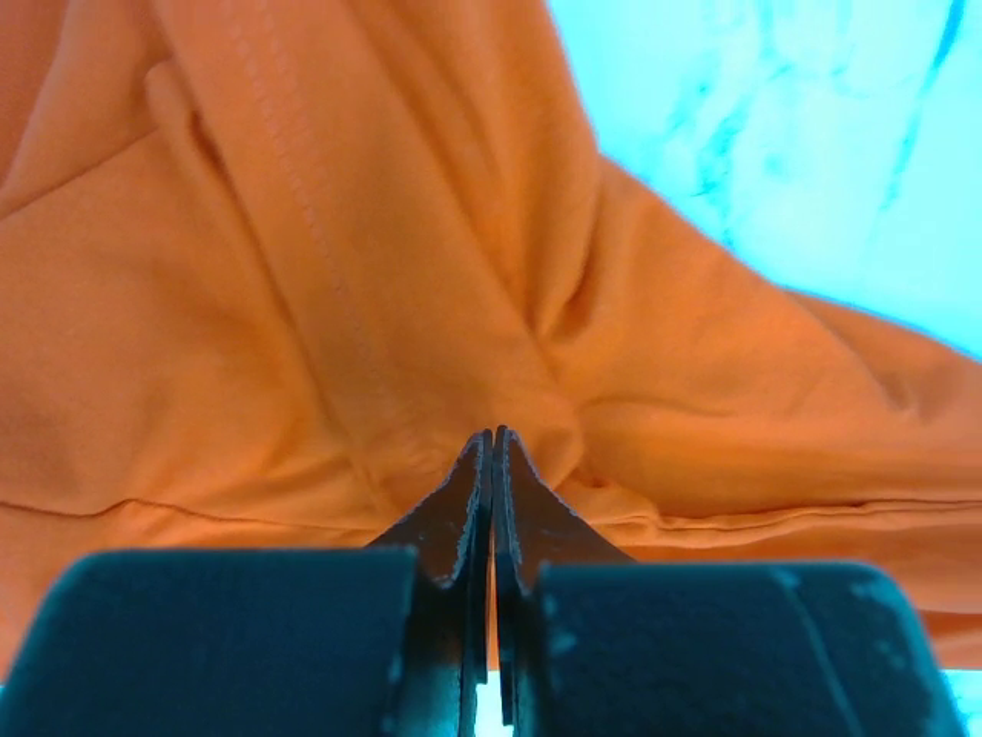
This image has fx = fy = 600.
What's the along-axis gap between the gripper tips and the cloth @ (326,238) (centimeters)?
The cloth is 3.4cm ahead.
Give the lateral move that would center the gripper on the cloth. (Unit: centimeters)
Should be 3.9cm to the left.
